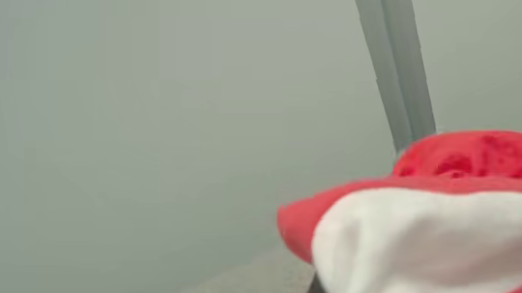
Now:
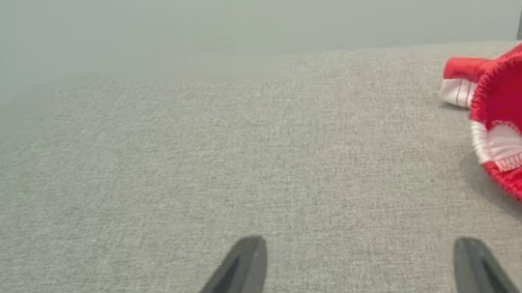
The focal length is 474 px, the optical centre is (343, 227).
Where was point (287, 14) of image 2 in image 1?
[162, 231]
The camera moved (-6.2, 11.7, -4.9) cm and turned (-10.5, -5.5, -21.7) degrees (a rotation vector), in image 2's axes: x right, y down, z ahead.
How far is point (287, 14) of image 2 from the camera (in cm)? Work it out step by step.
In image 1: (162, 231)
Lens distortion: small
With the camera's turn undone = (162, 231) rotated by (10.5, 5.5, 21.7) degrees = (235, 87)
Disparity in y = 87 - 14 = 73 px
Pixels from centre = 87 - 227 = -140 px
Depth = (focal length · move down - pixels from centre · move ahead) / disparity = (474 · 11.7 - (-140) · (-4.9)) / 73 = (5545.8 - 686) / 73 = 4859.8 / 73 = 66.6 cm
